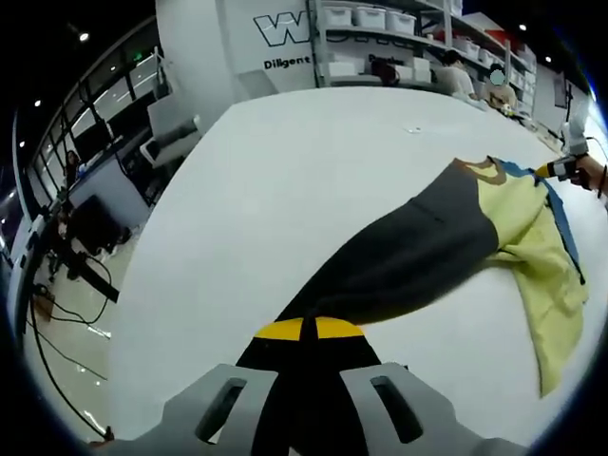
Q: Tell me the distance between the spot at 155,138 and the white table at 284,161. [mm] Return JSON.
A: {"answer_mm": 1891}
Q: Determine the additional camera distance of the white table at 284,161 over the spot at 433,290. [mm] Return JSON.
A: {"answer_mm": 153}
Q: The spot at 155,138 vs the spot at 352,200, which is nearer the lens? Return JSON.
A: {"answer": "spot at 352,200"}
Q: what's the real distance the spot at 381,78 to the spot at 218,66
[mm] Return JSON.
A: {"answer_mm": 1655}
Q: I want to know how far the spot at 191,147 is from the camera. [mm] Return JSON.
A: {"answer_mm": 1332}
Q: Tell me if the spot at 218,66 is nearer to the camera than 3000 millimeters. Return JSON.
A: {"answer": true}
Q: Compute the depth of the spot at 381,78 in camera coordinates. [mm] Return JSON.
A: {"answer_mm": 1503}
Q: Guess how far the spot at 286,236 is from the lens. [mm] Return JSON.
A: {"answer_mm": 180}
